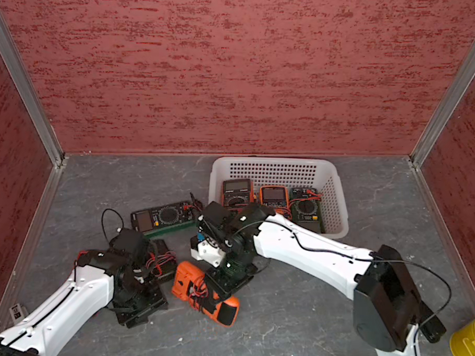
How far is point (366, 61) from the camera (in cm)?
100.7
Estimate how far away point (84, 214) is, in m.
1.084
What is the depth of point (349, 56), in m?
0.992
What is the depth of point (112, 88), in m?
1.074
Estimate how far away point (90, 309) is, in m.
0.560
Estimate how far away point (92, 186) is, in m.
1.159
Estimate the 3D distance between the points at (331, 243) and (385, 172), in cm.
73.9
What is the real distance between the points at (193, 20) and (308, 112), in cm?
44.0
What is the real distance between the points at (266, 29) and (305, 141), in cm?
40.9
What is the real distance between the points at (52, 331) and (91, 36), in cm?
74.8
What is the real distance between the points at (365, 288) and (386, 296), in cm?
3.4
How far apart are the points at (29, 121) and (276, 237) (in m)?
0.881
